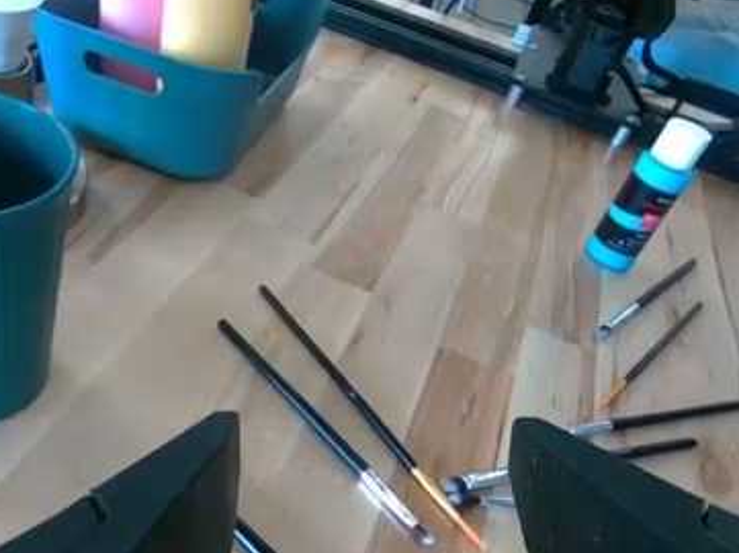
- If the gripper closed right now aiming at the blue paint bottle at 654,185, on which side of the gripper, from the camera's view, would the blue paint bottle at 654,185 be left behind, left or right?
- Right
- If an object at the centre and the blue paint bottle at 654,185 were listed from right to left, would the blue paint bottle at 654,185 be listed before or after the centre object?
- Before
